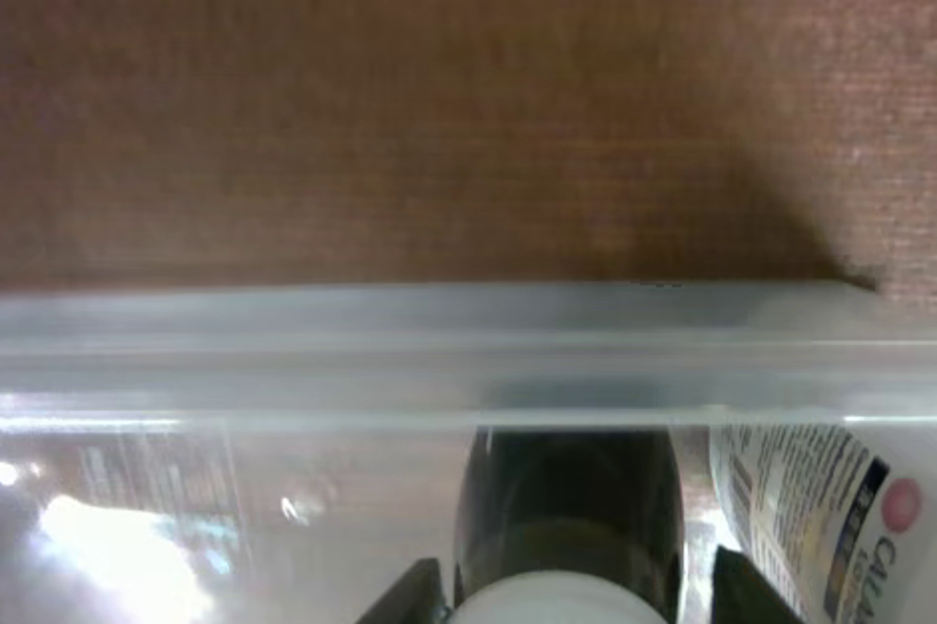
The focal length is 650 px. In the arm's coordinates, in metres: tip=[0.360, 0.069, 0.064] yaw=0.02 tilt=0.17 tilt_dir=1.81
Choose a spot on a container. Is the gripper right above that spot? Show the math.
Container: pixel (220, 359)
Spot straight below the gripper: (563, 417)
Offset right in the image ≈ -0.090 m
Offset up in the image ≈ 0.014 m
Image right, in the arm's axes = (cos(yaw), sin(yaw)) = (cos(0.02), sin(0.02)) = (1.000, 0.020)
Image up, in the arm's axes = (-sin(yaw), cos(yaw)) = (-0.020, 1.000)
Move = offset right × image right + offset up × image up = -0.090 × (1.000, 0.020) + 0.014 × (-0.020, 1.000) = (-0.090, 0.012) m
New position = tip + move = (0.360, 0.069) + (-0.090, 0.012) = (0.270, 0.081) m
Distance to move = √((-0.090)² + 0.012²) = 0.091 m
Lined up (within 0.02 m)? 0.091 ≥ 0.02, so no
